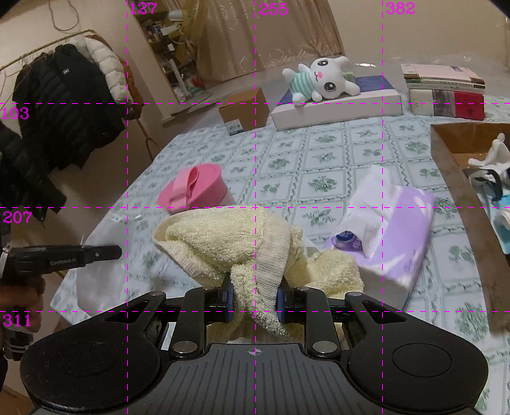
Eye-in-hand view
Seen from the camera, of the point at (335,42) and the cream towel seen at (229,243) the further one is the point at (335,42).
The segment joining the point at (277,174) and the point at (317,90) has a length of 0.276 m.
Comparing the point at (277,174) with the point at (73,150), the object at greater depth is the point at (73,150).
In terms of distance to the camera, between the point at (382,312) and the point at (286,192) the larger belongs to the point at (286,192).
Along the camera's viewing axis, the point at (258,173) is 0.504 m out.
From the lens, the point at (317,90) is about 0.538 m away.
